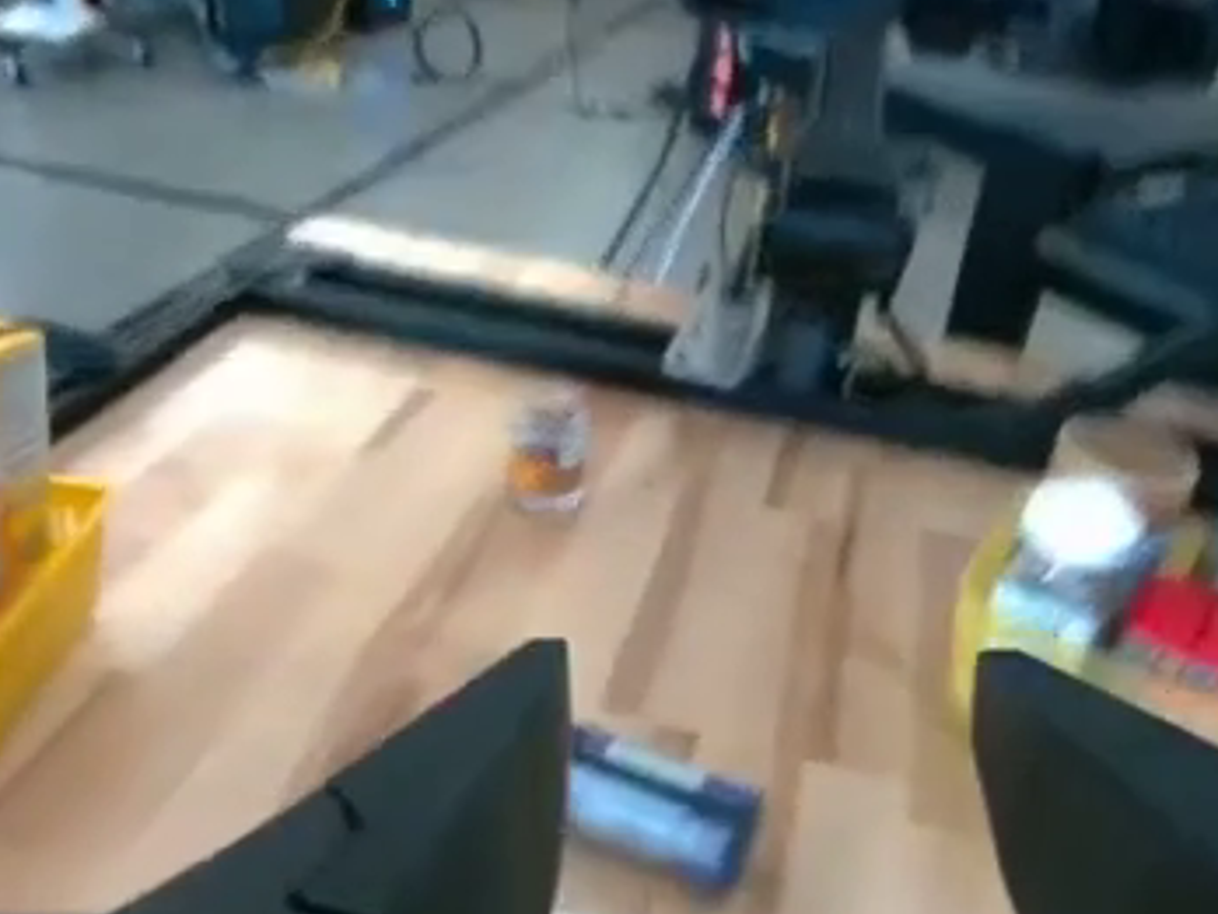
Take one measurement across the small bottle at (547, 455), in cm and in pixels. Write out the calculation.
Actual size ≈ 5.9 cm
Edges: (547, 393), (547, 509)
Size in pixels = 509 − 393 = 116 px
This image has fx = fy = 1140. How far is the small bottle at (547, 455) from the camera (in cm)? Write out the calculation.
Distance = focal length × actual size / size in pixels = 1140 × 5.9 / 116 = 58.0 cm
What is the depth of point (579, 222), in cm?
332.0
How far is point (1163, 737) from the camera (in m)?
0.084
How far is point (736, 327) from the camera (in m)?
0.717
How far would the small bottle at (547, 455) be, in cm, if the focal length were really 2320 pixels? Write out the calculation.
Distance = focal length × actual size / size in pixels = 2320 × 5.9 / 116 = 118.0 cm
